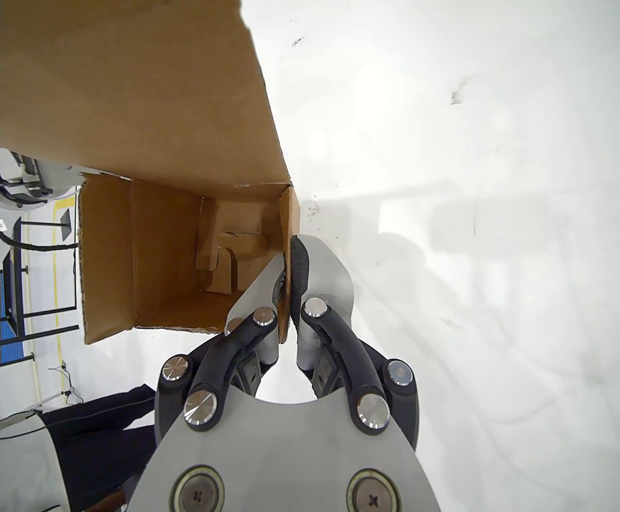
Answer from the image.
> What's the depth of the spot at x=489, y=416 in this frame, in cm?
14.7 cm
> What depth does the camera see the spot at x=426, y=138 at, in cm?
16.4 cm
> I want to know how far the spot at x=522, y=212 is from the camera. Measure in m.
0.135 m
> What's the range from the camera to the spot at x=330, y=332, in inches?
3.1 in
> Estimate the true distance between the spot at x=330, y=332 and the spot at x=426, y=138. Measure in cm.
16.8 cm
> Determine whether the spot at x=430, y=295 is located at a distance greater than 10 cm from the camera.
yep
